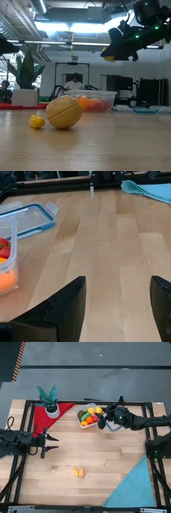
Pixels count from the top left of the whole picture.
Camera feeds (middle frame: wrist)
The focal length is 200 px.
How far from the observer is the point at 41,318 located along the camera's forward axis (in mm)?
64

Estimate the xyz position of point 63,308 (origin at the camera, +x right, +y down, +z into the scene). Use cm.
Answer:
(-0.8, 1.8, 7.0)

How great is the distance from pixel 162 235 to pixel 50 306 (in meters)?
0.38

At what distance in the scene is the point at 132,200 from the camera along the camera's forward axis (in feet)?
1.85

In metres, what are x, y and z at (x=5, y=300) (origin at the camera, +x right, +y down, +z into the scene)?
(-0.124, 0.068, 0.319)

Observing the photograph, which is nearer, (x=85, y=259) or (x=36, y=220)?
(x=85, y=259)

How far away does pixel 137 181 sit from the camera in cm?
64.0

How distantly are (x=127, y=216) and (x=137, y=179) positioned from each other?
228 millimetres

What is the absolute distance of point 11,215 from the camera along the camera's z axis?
22.37 inches

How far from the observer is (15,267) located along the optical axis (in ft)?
1.03

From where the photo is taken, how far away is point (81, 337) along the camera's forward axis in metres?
0.25

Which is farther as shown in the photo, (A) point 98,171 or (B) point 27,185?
(B) point 27,185

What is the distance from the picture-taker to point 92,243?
416 millimetres

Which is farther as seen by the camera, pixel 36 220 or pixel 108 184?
pixel 108 184

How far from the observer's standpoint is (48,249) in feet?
1.37

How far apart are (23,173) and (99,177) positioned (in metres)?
1.93

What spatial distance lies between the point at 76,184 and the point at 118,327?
1.865ft
